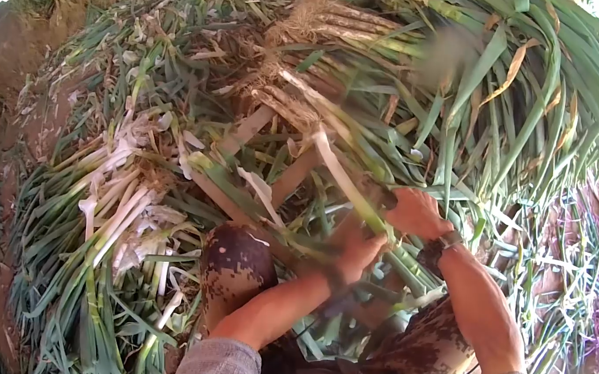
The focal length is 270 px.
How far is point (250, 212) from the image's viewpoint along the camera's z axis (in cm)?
57.7

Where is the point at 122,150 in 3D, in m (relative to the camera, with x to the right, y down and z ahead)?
(-0.628, -0.119, 0.793)

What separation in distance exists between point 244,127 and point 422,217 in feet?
1.534

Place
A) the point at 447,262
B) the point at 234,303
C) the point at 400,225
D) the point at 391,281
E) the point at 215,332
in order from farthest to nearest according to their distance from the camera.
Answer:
the point at 391,281
the point at 400,225
the point at 234,303
the point at 447,262
the point at 215,332

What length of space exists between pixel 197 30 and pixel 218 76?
38.8cm

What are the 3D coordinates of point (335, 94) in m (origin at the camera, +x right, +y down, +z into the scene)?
(0.090, -0.242, 0.677)

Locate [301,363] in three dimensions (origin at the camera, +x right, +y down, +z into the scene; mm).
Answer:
(-9, 345, 450)

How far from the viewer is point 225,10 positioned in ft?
3.905

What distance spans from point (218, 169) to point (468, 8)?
2.137 ft

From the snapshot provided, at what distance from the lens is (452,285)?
1.094 ft

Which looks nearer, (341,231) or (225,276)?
(225,276)

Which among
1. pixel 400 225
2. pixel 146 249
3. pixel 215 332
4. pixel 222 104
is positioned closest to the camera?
pixel 215 332

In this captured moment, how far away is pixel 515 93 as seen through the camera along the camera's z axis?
1.338 feet

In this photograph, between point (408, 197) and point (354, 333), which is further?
point (354, 333)

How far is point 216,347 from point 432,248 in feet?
1.131

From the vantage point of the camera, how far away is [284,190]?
60.7 centimetres

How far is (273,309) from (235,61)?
3.586 ft

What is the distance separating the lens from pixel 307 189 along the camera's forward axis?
930 millimetres

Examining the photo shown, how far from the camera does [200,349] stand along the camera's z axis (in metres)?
0.274

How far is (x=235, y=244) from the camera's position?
1.283 ft

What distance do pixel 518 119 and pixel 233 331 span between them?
66.8 cm

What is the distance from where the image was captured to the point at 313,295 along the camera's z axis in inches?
16.21

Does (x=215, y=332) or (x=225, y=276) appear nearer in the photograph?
(x=215, y=332)
